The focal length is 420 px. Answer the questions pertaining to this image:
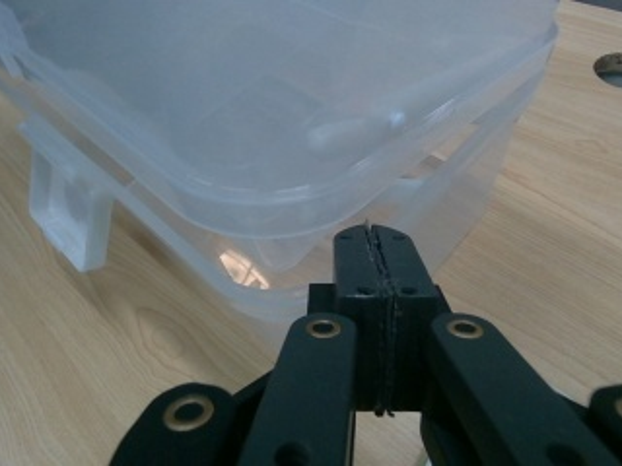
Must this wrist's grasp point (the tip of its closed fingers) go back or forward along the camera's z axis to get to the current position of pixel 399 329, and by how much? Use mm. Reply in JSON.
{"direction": "back", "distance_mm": 31}

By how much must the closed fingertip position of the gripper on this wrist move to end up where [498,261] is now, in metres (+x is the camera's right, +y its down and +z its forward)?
(0.096, 0.010, 0.133)

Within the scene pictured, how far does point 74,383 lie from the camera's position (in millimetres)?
238

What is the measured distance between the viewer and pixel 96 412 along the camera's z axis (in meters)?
0.23

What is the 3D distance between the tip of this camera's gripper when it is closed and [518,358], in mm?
53

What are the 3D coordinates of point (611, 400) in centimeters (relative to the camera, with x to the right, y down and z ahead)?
(4.1, 2.3, 5.5)

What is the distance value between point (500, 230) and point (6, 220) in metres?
0.35

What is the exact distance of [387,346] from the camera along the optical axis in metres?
0.08

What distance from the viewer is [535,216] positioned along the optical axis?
0.26 m

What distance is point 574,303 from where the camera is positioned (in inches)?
8.76

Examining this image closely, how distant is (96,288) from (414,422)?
20.8 centimetres

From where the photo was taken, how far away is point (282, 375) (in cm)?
6.1

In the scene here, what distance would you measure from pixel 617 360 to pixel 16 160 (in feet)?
1.48

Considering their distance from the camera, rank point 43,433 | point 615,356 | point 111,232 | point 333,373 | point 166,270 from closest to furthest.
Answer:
point 333,373 < point 615,356 < point 43,433 < point 166,270 < point 111,232

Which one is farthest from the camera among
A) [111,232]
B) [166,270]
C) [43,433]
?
[111,232]

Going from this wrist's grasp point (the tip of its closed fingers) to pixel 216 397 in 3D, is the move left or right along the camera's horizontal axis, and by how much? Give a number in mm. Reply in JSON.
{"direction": "left", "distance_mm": 28}

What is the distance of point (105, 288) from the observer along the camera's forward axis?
0.27m

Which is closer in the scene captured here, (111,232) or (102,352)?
(102,352)

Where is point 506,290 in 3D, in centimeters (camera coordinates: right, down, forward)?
(11.1, 3.2, 23.3)

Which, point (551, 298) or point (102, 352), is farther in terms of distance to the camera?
point (102, 352)

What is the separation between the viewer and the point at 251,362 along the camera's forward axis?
0.23 meters

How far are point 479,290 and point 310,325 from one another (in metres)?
0.19

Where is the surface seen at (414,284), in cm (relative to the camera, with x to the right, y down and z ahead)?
(2.1, 1.0, 8.5)

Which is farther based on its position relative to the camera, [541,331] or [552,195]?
[552,195]

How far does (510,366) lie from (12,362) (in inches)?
11.11

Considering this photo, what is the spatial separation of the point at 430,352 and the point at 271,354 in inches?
6.72

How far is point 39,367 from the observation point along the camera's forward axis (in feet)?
0.81
